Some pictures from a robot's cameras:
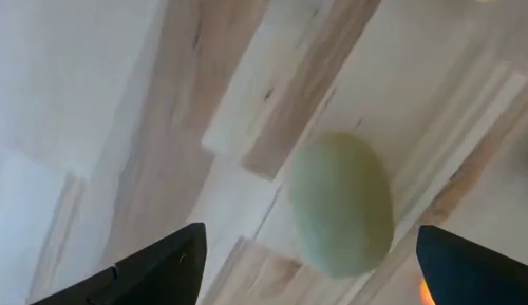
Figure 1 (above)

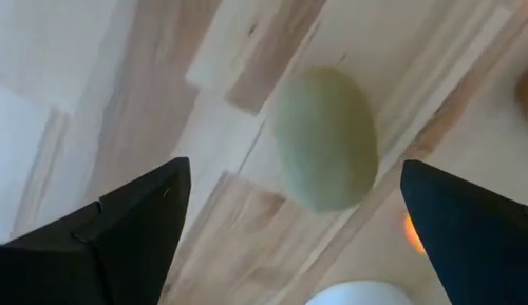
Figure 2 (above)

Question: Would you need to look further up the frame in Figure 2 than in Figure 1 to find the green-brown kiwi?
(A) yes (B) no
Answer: A

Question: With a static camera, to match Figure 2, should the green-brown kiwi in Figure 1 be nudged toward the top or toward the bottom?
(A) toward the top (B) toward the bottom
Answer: A

